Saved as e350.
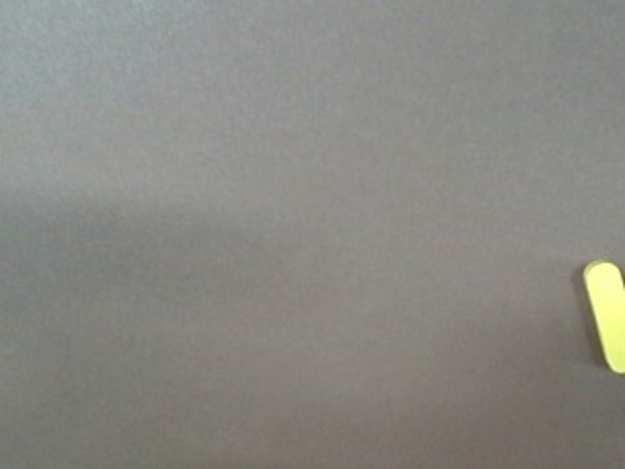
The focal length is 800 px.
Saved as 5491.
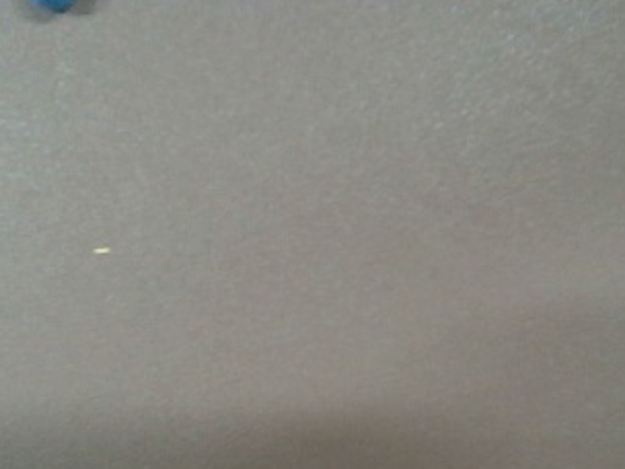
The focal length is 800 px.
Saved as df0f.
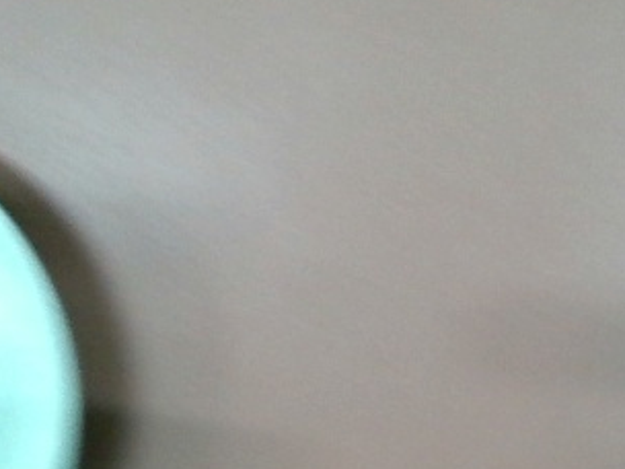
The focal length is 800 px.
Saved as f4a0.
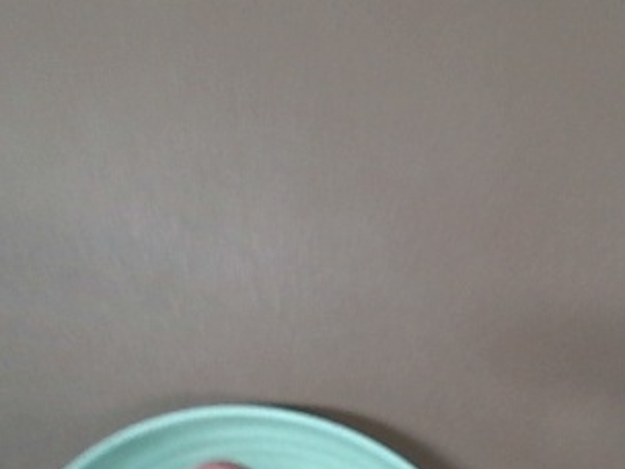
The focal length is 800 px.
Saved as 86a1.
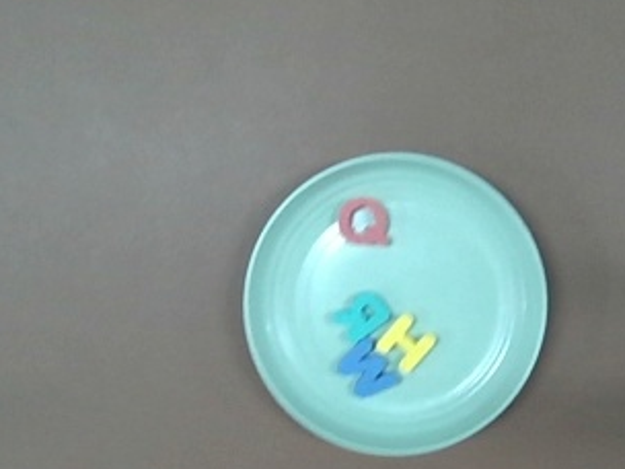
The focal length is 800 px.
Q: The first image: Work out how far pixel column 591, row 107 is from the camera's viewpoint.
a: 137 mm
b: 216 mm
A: b
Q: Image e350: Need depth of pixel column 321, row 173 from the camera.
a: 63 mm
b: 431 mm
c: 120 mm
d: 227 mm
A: d
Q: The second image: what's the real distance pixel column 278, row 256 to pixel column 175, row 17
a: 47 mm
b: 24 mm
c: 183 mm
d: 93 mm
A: a
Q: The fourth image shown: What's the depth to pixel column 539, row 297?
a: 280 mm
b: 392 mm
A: a
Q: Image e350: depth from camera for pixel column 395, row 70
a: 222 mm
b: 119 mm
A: a
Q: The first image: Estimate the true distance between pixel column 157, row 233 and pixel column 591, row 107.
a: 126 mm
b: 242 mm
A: a
